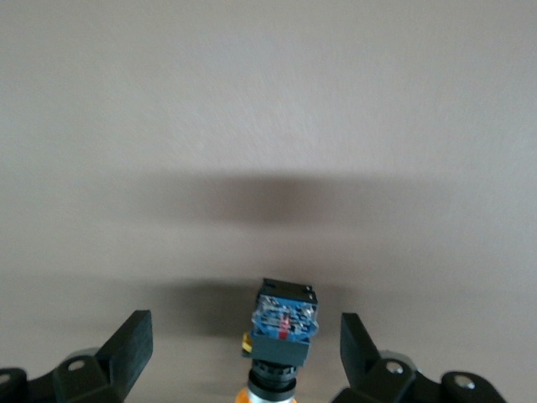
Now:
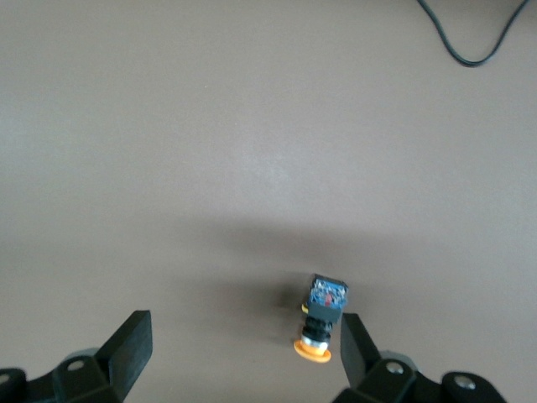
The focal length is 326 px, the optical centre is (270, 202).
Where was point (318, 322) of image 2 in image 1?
[271, 367]
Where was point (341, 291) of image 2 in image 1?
[307, 311]
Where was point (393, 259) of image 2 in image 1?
[393, 243]
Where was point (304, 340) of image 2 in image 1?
[251, 398]
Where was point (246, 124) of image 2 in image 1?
[110, 26]
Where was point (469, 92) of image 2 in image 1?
out of view
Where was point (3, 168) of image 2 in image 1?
out of view
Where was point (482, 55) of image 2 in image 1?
out of view
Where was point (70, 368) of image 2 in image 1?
on the gripper
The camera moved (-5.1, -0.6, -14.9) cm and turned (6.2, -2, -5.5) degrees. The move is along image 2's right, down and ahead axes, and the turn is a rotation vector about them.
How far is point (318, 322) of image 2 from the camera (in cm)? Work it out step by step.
Match in image 1: (271, 367)
Lens distortion: small
Corrected for the turn = (271, 367) rotated by (-6.2, 2, 5.5) degrees = (264, 414)
Parallax in y = 414 − 322 = 92 px
Pixels from centre = 414 − 202 = 212 px
Depth = (focal length × move down − pixels from centre × move ahead) / parallax = (326 × (-0.6) − 212 × (-14.9)) / 92 = (-195.6 − (-3158.8)) / 92 = 2963.2 / 92 = 32.2 cm
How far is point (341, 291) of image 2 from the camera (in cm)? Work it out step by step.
Match in image 1: (307, 311)
Lens distortion: small
Corrected for the turn = (307, 311) rotated by (-6.2, 2, 5.5) degrees = (308, 356)
Parallax in y = 356 − 291 = 65 px
Pixels from centre = 356 − 202 = 154 px
Depth = (focal length × move down − pixels from centre × move ahead) / parallax = (326 × (-0.6) − 154 × (-14.9)) / 65 = (-195.6 − (-2294.6)) / 65 = 2099 / 65 = 32.3 cm
